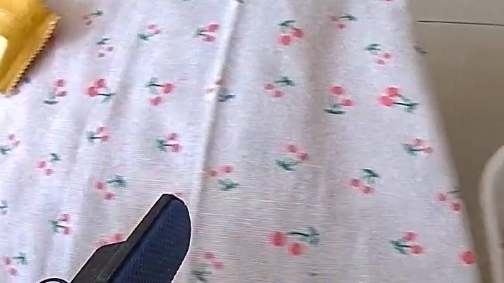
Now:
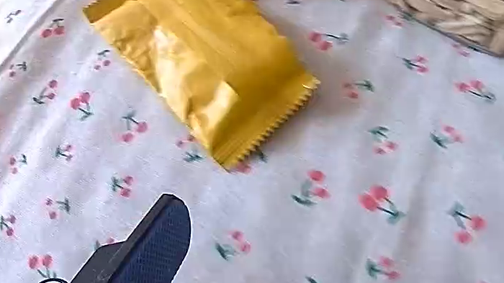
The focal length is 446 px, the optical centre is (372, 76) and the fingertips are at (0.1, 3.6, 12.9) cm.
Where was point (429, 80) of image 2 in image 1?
out of view
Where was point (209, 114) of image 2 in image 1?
out of view
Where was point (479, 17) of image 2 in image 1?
out of view
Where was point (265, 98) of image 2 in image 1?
[25, 38]
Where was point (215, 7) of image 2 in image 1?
out of view
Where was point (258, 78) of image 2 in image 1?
[19, 25]
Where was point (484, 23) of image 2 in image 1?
out of view
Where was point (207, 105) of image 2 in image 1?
out of view
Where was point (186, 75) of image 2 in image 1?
out of view
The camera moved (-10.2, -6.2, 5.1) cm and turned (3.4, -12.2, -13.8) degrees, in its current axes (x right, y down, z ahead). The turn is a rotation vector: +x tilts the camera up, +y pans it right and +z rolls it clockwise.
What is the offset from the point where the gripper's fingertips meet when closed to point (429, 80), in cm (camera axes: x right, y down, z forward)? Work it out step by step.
In image 1: out of view, so can't triangulate
Depth ≈ 22.2 cm
Right of the camera = (x - centre x) × depth / focal length = (429 - 372) × 22.2 / 446 = 2.8 cm
Down from the camera = (y - centre y) × depth / focal length = (80 - 76) × 22.2 / 446 = 0.2 cm
Offset = (right, down, depth) - fingertips = (2.8, 0.2, 22.2) - (0.1, 3.6, 12.9) = (2.7, -3.4, 9.3) cm
Is that point where the fingertips would close? no
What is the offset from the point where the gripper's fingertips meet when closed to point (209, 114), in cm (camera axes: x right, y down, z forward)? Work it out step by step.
In image 1: out of view, so can't triangulate
Depth ≈ 18.9 cm
Right of the camera ≈ -7.3 cm
Down from the camera ≈ 1.7 cm
Offset = (right, down, depth) - fingertips = (-7.3, 1.7, 18.9) - (0.1, 3.6, 12.9) = (-7.4, -1.9, 6.0) cm
Is that point where the fingertips would close? no
